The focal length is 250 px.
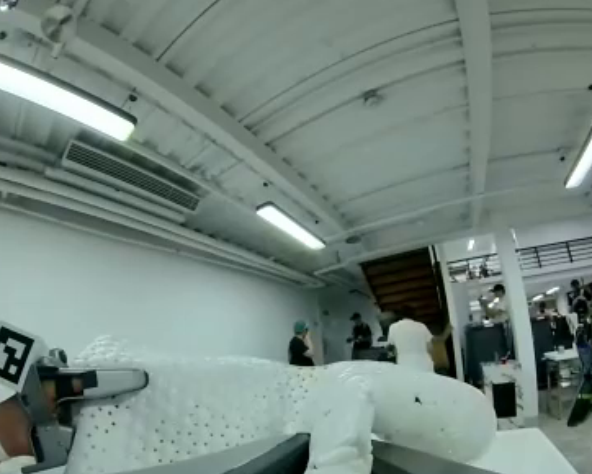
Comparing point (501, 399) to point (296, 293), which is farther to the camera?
point (296, 293)

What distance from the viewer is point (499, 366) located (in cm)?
185.1

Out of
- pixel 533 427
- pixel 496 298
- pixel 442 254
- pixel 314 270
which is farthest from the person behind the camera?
pixel 314 270

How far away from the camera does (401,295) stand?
4004 millimetres

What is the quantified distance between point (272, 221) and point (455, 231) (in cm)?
245.1

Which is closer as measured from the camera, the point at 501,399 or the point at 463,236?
the point at 501,399

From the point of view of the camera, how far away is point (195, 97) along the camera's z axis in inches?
59.21

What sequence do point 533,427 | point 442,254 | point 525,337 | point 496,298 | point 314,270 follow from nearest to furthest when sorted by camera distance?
point 533,427
point 525,337
point 496,298
point 442,254
point 314,270

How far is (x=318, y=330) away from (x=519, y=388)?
3254mm

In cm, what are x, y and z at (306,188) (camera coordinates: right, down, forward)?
(9.5, -45.2, 238.3)

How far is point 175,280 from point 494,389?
3794 millimetres

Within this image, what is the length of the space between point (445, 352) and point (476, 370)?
490mm

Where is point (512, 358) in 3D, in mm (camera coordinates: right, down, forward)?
(2692, 1339, 2119)

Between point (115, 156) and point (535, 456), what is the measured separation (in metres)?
3.12

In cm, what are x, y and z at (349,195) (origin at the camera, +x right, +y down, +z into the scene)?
(55.2, -45.3, 265.5)

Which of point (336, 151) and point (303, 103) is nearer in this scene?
point (303, 103)

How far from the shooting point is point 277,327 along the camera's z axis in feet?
12.71

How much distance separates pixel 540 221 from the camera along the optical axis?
2.51 m

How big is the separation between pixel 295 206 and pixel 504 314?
9.982 feet

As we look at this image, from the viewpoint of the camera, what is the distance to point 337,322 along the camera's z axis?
4.17 metres

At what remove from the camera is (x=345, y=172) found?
2.34 metres

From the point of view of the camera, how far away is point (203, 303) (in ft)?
9.72

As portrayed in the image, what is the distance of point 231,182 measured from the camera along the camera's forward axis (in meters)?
2.35
